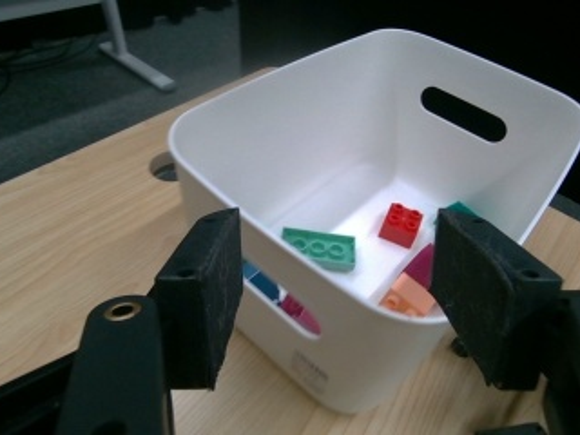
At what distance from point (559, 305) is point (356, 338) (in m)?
0.11

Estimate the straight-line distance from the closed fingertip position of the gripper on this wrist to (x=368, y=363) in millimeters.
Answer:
96

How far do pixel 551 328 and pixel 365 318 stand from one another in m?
0.09

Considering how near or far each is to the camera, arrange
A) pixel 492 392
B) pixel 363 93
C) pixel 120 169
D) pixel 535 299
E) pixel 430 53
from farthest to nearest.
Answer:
pixel 120 169
pixel 363 93
pixel 430 53
pixel 492 392
pixel 535 299

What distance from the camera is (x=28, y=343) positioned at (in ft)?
0.91

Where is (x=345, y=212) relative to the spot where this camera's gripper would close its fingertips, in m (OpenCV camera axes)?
(0.042, -0.012, 0.269)

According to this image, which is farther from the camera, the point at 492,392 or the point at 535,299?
the point at 492,392

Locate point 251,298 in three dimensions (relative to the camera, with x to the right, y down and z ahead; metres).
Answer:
(-0.022, 0.047, 0.229)

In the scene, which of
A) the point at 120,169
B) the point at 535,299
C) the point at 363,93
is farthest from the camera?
the point at 120,169

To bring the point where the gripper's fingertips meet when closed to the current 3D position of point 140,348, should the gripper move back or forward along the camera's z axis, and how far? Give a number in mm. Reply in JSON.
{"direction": "back", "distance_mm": 54}

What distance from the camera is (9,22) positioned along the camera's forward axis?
5.902 feet

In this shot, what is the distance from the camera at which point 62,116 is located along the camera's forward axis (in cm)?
148.5

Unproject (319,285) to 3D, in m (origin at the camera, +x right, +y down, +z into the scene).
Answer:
(0.013, 0.028, 0.164)

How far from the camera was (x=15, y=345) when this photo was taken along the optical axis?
0.27 meters

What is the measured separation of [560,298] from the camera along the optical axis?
6.8 centimetres

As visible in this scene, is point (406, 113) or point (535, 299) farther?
point (406, 113)

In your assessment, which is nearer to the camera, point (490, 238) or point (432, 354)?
point (490, 238)

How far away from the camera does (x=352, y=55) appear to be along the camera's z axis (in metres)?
0.32

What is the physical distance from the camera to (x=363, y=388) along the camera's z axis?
8.26 inches

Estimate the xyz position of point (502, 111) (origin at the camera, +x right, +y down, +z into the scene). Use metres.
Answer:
(0.175, -0.087, 0.317)

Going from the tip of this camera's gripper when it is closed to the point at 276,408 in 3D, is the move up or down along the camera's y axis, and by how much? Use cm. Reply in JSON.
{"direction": "down", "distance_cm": 12.0}

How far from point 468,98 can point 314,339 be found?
0.824 feet

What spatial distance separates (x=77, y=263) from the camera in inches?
12.68

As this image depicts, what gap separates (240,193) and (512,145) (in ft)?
0.76

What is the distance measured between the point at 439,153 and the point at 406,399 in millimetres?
223

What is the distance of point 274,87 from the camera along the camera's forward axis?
0.27 meters

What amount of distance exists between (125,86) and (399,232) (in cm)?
163.1
